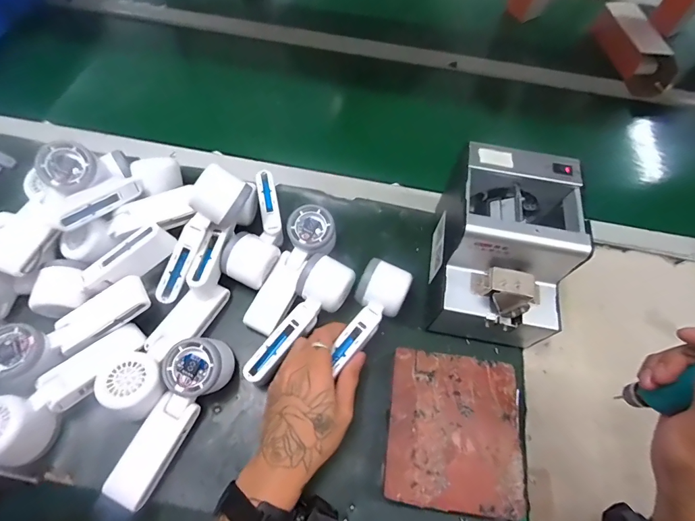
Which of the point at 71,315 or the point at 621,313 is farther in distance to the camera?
the point at 621,313

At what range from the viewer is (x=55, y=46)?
0.749m

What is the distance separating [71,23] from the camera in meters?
0.768

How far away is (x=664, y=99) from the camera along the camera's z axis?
0.690 meters

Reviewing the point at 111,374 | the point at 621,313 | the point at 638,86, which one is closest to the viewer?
the point at 111,374

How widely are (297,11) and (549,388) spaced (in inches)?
34.40

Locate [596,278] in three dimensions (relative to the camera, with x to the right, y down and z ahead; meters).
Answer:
(0.327, 0.023, 0.497)

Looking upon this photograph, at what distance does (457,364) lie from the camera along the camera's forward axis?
40.6 centimetres

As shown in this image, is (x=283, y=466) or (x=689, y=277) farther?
(x=689, y=277)

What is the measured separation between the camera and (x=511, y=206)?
1.320ft

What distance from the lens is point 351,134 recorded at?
0.844 m

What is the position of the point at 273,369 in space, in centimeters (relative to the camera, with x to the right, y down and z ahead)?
(-7.7, 11.4, 39.5)

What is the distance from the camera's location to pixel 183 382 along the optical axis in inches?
14.89

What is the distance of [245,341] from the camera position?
1.503 ft

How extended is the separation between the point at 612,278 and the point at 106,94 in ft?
3.098

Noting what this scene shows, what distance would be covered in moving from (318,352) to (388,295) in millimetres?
114

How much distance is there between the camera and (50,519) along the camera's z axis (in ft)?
2.621

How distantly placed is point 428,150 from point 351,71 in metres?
0.223

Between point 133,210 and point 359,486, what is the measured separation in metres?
0.395

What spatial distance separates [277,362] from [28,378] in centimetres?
24.5

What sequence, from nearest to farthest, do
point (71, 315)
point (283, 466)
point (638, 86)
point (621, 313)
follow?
point (283, 466) < point (71, 315) < point (621, 313) < point (638, 86)

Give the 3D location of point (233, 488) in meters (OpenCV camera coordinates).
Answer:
(-0.099, 0.199, 0.331)

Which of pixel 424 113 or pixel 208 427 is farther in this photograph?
pixel 424 113
